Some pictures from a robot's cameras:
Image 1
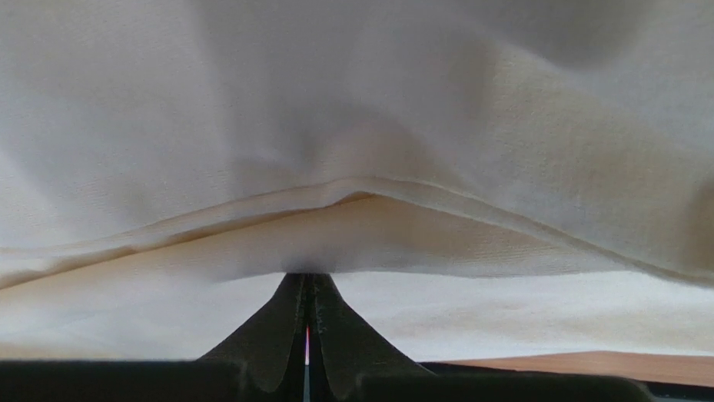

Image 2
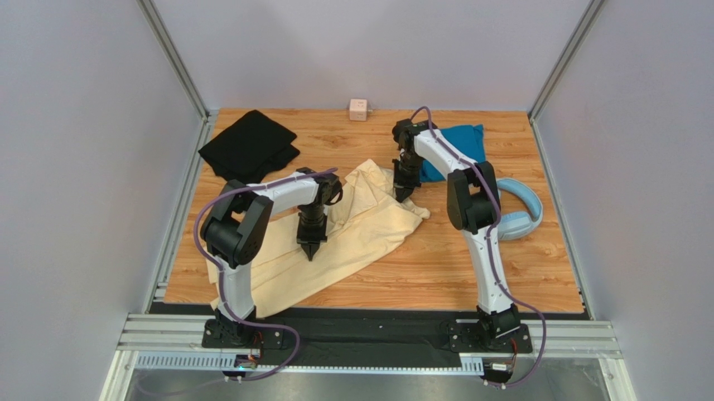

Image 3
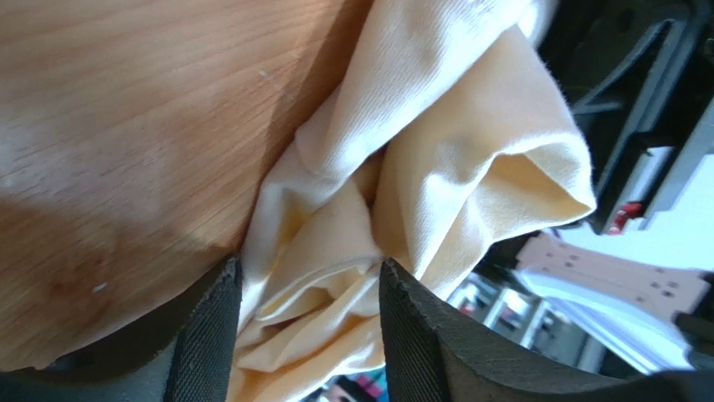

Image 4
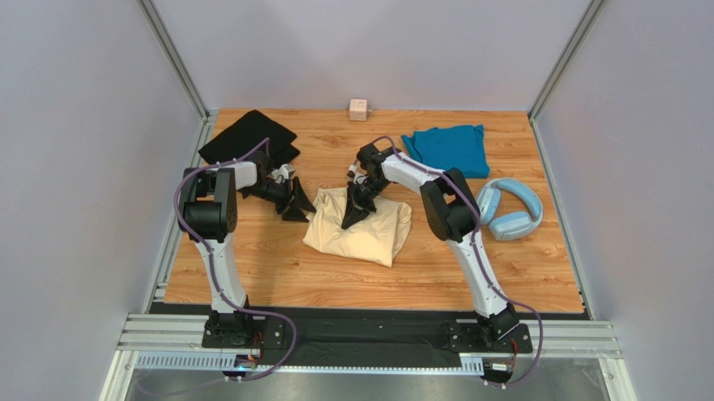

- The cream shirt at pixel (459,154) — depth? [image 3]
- 4.9in
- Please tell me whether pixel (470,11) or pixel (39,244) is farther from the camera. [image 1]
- Pixel (39,244)
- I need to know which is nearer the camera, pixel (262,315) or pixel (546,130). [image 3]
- Pixel (546,130)
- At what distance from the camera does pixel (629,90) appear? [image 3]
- 7.1in
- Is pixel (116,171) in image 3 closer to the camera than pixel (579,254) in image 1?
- Yes
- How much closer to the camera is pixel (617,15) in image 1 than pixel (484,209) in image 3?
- 3.1in
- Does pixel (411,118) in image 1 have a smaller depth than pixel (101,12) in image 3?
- No
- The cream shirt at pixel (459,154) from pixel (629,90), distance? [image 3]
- 3.7in
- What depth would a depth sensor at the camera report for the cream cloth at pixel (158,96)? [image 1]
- 3.8in
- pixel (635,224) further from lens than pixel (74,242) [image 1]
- No
